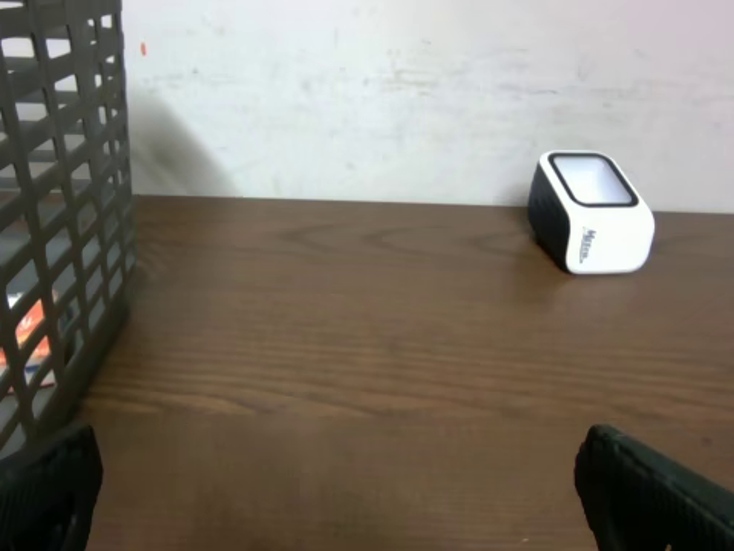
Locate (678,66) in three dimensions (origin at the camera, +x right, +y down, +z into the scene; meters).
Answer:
(0.340, -0.229, 0.561)

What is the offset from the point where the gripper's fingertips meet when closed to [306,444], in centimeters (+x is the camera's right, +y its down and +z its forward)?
(-3.0, 6.8, 20.2)

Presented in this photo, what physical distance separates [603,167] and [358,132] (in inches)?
10.30

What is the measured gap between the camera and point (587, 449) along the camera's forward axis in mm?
95

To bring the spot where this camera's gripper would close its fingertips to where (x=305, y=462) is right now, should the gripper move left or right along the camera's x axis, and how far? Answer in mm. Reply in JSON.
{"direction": "left", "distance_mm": 30}

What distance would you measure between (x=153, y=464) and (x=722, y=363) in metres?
0.416

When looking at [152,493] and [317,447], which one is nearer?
[152,493]

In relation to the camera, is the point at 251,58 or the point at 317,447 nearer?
the point at 317,447

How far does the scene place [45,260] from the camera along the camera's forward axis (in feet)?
0.777

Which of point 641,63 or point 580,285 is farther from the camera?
point 641,63

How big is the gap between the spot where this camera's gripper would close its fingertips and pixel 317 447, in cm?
21.4

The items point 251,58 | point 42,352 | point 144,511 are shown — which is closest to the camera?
point 144,511

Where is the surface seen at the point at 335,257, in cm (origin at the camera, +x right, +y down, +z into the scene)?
(-3.2, -1.7, 49.0)

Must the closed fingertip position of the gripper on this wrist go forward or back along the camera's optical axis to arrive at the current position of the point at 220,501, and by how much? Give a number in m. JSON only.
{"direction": "forward", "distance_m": 0.165}

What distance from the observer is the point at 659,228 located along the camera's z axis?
605 millimetres

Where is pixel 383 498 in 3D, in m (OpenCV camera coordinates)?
(0.008, 0.122, 0.272)

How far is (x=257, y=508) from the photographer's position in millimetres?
259

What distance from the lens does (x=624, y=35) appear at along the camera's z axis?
1.771 ft

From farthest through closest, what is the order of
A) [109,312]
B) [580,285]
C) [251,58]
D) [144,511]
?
1. [251,58]
2. [580,285]
3. [109,312]
4. [144,511]

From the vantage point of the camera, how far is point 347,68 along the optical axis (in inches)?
20.93

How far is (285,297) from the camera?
0.425 meters

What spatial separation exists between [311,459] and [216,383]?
9.0 cm

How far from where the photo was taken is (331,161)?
58.3 centimetres

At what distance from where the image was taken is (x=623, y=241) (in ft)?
1.585

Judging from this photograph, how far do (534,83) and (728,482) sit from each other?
420 millimetres

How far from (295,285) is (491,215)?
279 mm

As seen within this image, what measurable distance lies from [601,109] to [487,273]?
25.7 centimetres
